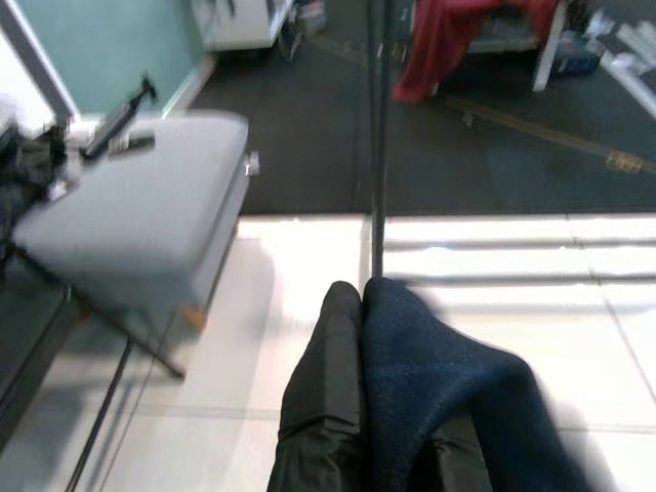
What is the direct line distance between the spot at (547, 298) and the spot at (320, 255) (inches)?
around 23.2 in
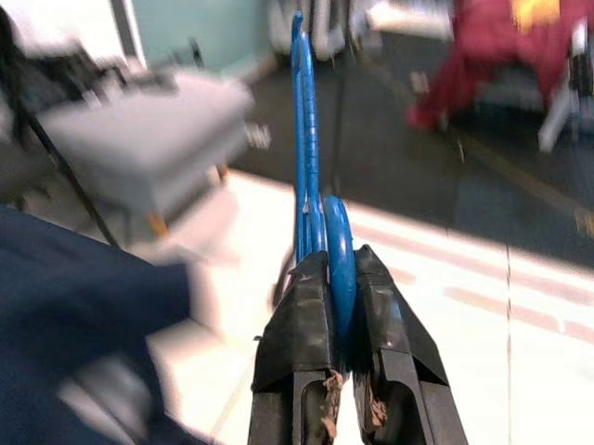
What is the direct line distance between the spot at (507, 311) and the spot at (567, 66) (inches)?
around 36.3 in
